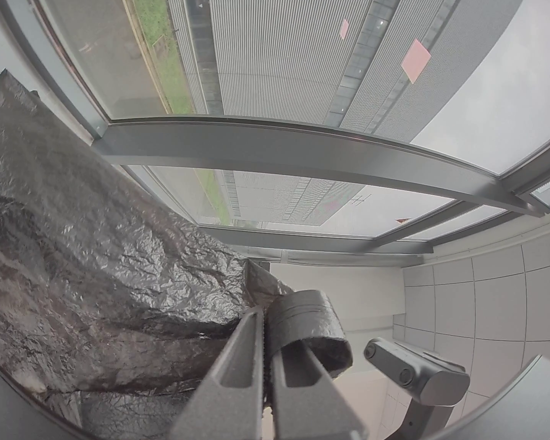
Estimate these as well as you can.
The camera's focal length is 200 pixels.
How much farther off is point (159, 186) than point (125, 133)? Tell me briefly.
Depth-wise, point (159, 186) exceeds point (125, 133) by 50.4 centimetres.

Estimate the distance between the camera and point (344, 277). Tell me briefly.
Point (344, 277) is at a depth of 266.0 centimetres.

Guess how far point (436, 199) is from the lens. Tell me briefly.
The camera's distance to point (436, 199) comes out to 112.9 centimetres.

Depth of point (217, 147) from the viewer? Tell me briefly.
The distance from the camera to point (217, 147) is 55.8 centimetres.

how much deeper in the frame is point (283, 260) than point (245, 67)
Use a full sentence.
The front-to-back separation from point (245, 67) back to point (283, 260) is 191.1 centimetres.

